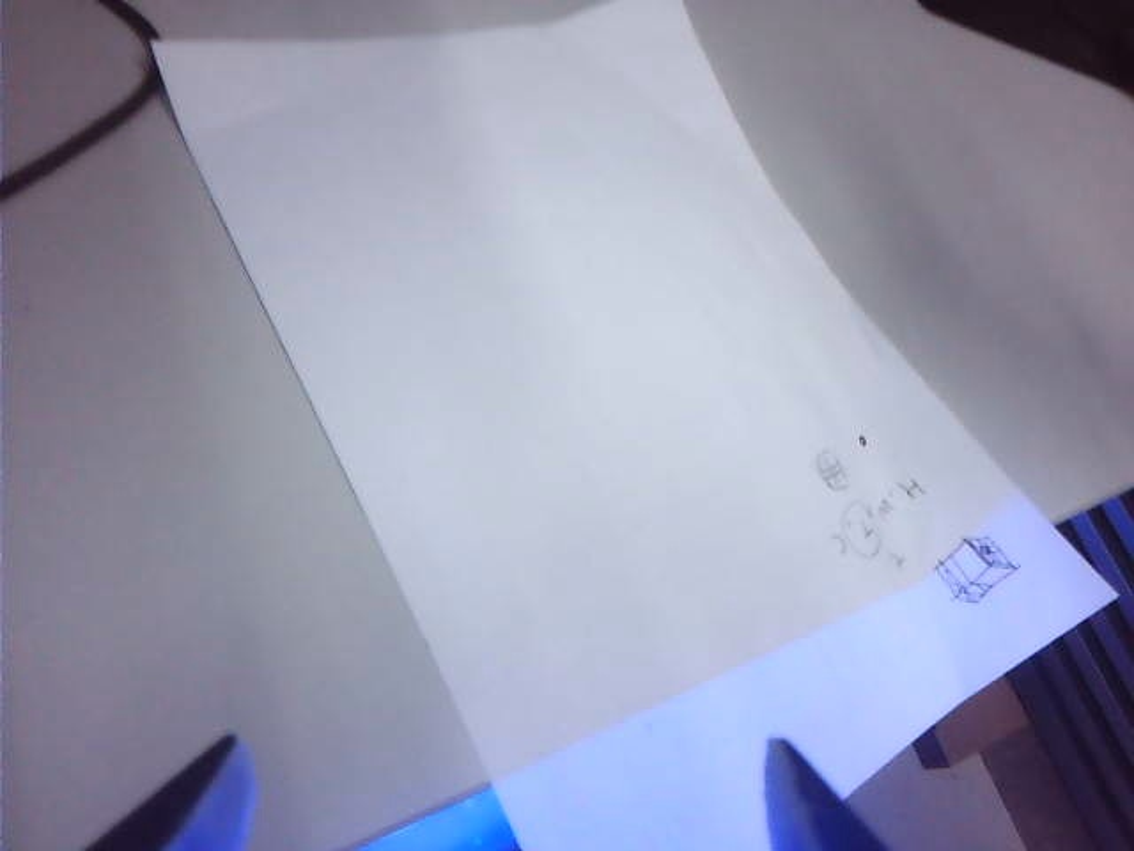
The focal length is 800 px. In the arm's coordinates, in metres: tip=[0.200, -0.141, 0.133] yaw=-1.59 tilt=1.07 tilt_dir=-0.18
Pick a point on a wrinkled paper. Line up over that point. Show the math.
Wrinkled paper: pixel (583, 390)
Spot straight below the gripper: (395, 825)
Error right in the image ≈ 0.041 m
Error up in the image ≈ 0.125 m
Image right, in the arm's axes = (cos(yaw), sin(yaw)) = (cos(-1.59), sin(-1.59)) = (-0.019, -1.000)
Image up, in the arm's axes = (-sin(yaw), cos(yaw)) = (1.000, -0.019)
Move = error right × image right + error up × image up = 0.041 × (-0.019, -1.000) + 0.125 × (1.000, -0.019) = (0.124, -0.043) m
Goal = tip + move = (0.200, -0.141) + (0.124, -0.043) = (0.324, -0.184) m
Length of the move = √(0.124² + (-0.043)²) = 0.131 m
Lined up before moving (within 0.02 m)? 0.131 ≥ 0.02, so no
